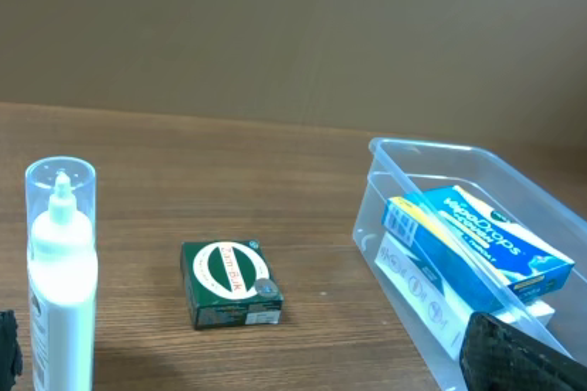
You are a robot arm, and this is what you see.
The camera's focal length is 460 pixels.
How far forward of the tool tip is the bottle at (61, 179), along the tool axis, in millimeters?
108 millimeters
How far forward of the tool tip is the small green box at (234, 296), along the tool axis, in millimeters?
174 millimeters
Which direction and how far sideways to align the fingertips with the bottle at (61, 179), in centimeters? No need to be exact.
left 8 centimeters
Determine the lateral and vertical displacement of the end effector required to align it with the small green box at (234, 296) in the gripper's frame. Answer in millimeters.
left 7 millimeters, down 142 millimeters
